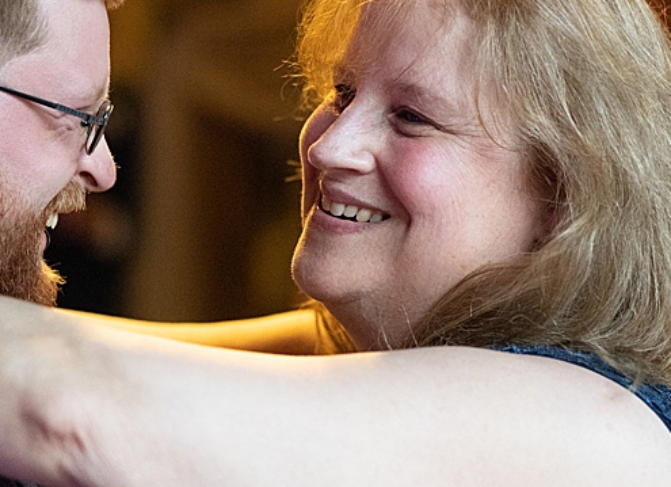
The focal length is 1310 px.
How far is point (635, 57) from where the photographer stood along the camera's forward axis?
169 centimetres

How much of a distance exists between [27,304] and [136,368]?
0.14 m

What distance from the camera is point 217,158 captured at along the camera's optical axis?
476cm

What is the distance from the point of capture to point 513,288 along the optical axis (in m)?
1.61

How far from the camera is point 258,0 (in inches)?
179

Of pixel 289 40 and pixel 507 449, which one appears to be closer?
pixel 507 449

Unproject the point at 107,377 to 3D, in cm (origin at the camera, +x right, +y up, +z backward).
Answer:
(-22, -13, -127)

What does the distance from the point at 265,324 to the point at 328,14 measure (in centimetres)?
58

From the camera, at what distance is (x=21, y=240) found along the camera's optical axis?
1566 millimetres

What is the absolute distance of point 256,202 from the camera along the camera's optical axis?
4777mm

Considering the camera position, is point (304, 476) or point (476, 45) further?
point (476, 45)

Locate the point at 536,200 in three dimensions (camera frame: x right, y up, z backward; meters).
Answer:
(0.26, 0.06, -1.70)

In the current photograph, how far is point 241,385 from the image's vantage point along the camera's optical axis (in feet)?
4.30

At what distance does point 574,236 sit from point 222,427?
22.0 inches

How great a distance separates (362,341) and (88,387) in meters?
0.59

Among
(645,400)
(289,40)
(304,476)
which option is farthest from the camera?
(289,40)

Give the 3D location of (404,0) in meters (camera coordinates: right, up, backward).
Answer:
(0.09, 0.31, -1.69)

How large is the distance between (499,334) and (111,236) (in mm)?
3308

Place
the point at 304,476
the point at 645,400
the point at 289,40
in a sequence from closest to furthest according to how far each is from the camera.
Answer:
the point at 304,476
the point at 645,400
the point at 289,40

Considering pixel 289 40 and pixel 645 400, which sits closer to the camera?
pixel 645 400

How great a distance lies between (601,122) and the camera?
165cm

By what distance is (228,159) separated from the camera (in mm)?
4769

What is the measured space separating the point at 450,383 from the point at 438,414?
0.05 meters
